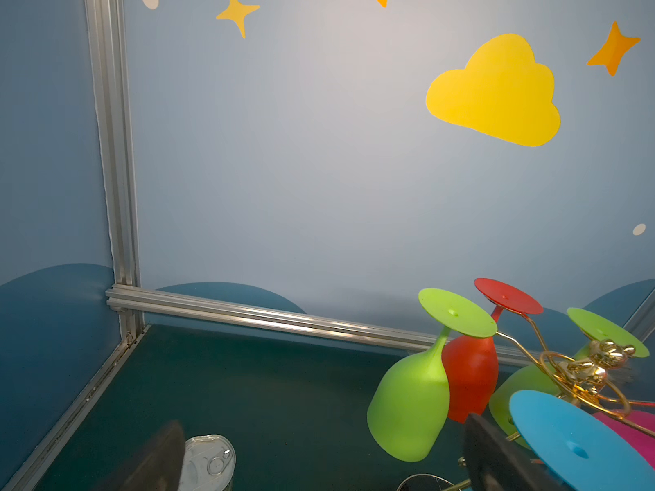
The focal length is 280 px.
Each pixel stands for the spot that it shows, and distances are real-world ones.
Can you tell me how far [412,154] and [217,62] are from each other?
33.8 cm

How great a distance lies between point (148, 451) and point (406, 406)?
0.259 m

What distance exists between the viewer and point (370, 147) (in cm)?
49.4

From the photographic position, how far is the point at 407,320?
0.640 meters

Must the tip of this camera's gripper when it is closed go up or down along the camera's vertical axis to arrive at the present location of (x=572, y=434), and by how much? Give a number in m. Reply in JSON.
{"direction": "down", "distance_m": 0.040}

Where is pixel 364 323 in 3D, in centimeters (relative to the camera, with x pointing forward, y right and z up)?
(58.8, 8.0, -16.2)

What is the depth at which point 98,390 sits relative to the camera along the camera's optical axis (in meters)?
0.410

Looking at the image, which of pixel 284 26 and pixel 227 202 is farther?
pixel 227 202

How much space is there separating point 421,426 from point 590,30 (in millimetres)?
602

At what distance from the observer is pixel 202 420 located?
1.305 feet

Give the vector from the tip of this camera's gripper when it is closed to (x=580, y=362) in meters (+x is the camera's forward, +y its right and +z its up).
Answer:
(0.151, 0.225, -0.036)

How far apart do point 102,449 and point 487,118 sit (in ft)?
2.440

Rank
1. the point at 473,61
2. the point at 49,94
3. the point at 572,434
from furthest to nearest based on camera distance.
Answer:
the point at 473,61
the point at 49,94
the point at 572,434

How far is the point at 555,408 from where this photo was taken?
0.546ft

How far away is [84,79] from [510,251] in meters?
0.789

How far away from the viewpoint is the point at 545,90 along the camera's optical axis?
1.614ft

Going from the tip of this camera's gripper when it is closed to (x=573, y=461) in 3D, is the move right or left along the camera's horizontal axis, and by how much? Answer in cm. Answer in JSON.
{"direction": "right", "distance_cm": 12.8}

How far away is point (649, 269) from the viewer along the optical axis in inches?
25.57

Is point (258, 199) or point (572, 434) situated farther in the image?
point (258, 199)

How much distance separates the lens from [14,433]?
31.5 cm

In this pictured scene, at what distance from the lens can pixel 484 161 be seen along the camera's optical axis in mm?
524

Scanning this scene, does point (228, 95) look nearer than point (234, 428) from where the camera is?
No

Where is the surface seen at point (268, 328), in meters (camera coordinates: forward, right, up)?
(0.549, -0.121, -0.162)

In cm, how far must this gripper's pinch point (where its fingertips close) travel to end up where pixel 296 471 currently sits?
37.3

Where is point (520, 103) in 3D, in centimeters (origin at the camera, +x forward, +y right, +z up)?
(49.5, 32.2, 21.9)

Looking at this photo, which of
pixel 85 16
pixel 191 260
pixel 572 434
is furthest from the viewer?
pixel 191 260

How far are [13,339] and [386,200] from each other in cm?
57.3
